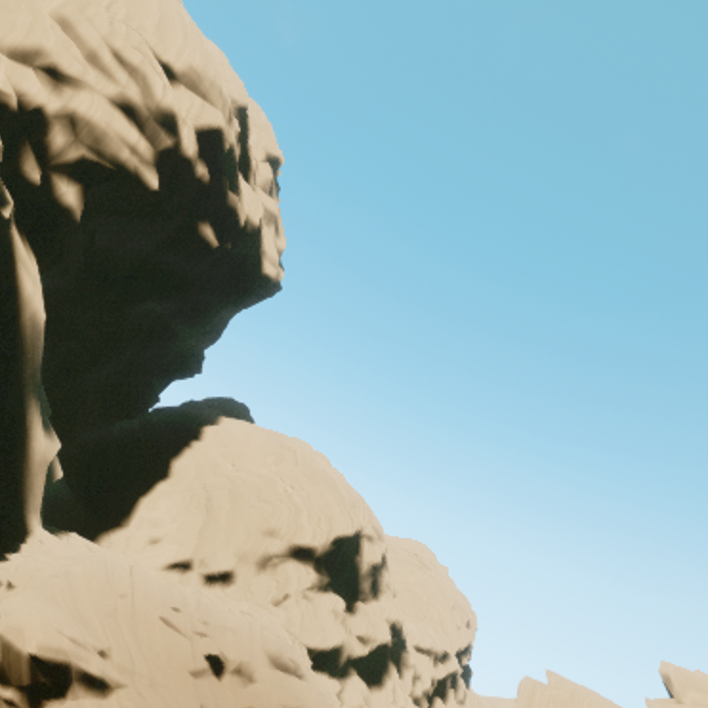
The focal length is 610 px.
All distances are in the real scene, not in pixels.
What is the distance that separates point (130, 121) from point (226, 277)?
44.8 ft

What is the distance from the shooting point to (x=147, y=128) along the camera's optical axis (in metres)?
28.2

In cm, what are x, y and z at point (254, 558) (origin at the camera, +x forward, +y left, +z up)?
(2854, 483, -980)

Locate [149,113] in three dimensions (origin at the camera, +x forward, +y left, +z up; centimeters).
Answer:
(2813, 954, 1105)

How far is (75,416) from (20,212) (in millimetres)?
12320

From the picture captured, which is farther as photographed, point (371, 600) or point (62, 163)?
point (371, 600)

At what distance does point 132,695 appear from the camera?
14.9 m

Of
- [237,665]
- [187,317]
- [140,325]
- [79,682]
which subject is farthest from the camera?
[187,317]

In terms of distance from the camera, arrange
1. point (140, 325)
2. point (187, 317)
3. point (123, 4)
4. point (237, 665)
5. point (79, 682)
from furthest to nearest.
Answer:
point (187, 317), point (140, 325), point (123, 4), point (237, 665), point (79, 682)

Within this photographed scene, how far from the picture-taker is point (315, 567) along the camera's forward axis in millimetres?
30877

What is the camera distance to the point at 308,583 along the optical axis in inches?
1174

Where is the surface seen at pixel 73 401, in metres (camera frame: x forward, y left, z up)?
(30.69, 14.61, -2.52)

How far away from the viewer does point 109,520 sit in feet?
90.9

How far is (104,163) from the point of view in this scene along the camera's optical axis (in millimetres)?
25529

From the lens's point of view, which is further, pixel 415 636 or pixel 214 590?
pixel 415 636

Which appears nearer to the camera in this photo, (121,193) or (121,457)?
(121,193)

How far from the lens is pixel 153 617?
17.9 meters

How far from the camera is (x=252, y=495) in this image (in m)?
30.5

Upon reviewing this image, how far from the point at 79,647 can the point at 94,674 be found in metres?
0.84

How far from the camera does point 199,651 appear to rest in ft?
61.3

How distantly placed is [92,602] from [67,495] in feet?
36.7

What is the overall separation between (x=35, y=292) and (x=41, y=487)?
7030 millimetres

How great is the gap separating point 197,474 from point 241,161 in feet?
77.6
